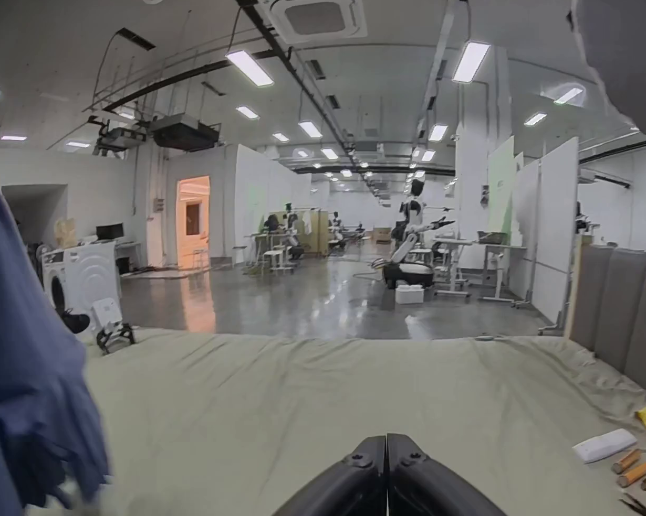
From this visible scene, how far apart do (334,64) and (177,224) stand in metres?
5.284

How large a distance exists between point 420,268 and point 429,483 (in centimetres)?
402.8

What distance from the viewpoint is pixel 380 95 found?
668.5 centimetres

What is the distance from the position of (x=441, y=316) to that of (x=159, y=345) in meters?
2.554

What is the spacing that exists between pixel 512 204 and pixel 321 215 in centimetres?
465.1

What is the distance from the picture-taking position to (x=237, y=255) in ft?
22.907

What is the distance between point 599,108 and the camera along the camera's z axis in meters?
4.451

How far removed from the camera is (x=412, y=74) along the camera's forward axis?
5867 millimetres

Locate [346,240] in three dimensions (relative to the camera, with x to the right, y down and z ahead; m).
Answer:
(0.538, -0.417, 7.039)

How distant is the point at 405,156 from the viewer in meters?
7.150

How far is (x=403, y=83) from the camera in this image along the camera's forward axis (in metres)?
6.236

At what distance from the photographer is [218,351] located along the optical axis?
0.890 meters

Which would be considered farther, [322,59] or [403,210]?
[322,59]

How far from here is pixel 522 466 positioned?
12.24 inches

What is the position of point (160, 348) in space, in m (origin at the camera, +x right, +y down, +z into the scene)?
(-0.576, 0.280, 0.922)

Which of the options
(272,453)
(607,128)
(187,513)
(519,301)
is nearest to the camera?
(187,513)

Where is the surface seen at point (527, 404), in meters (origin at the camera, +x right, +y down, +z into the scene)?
(0.424, 0.304, 0.472)

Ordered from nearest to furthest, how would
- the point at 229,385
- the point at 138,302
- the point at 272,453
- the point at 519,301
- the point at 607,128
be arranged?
the point at 272,453, the point at 229,385, the point at 519,301, the point at 138,302, the point at 607,128

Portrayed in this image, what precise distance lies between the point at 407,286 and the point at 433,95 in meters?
5.016

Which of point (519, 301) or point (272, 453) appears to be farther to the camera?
point (519, 301)

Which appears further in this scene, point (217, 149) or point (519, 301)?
point (217, 149)

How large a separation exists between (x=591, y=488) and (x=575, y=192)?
250.0 cm

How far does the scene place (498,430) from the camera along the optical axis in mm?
415
